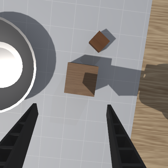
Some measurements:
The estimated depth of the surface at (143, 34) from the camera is 25 cm.
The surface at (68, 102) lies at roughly 26 cm from the camera.
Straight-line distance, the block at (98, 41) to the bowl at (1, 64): 15 cm.
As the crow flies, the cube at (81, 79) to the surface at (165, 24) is 16 cm.
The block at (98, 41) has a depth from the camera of 23 cm.
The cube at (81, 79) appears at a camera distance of 22 cm.
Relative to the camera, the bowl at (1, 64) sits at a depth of 25 cm.
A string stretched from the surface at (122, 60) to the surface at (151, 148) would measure 16 cm.
